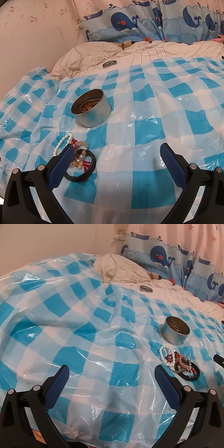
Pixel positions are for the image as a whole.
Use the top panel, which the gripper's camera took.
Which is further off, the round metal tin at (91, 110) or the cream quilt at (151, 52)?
The cream quilt.
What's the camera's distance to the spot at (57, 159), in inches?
3.1 in.
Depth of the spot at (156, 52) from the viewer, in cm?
58.6 cm.
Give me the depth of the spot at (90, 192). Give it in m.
0.122 m.
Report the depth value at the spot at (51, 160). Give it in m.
0.076 m.
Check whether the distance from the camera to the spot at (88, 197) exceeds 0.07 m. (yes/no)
Yes.
